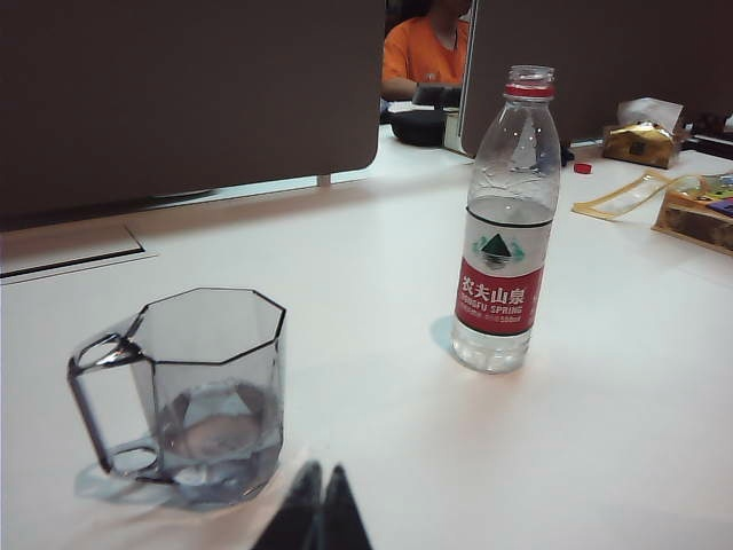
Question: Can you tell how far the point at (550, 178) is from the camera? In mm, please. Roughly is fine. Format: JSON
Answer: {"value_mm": 358}

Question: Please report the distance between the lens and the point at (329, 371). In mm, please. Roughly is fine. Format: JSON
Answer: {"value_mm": 407}

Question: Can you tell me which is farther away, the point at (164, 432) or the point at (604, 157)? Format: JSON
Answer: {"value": "point at (604, 157)"}

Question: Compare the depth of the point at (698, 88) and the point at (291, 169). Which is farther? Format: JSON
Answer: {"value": "point at (698, 88)"}

